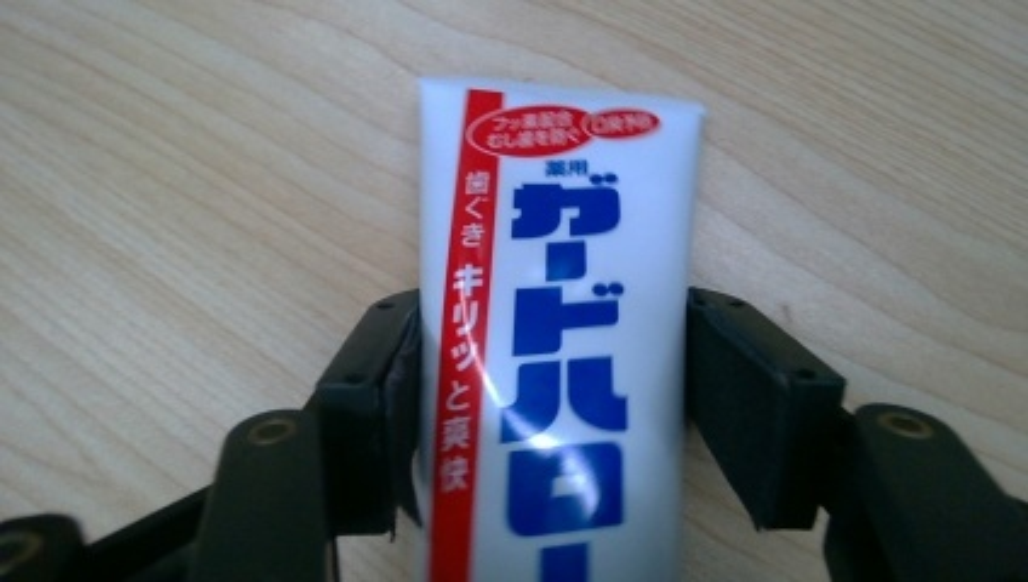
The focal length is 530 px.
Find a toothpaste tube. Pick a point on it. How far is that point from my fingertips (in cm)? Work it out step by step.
Where the fingertips would meet: pixel (554, 321), depth ≈ 11.2 cm
Toothpaste tube: pixel (558, 301), depth ≈ 8.2 cm
Ahead = object depth - fingertip depth = 8.2 - 11.2 = -3.0 cm
Right of the fingertips ≈ -0.2 cm
Down from the fingertips ≈ -0.5 cm
Straight-line distance = √(ahead² + right² + down²) = √((-3.0)² + (-0.2)² + (-0.5)²) = 3.0 cm
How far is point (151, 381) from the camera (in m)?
0.110
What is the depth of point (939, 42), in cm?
12.3
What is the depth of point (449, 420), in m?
0.079
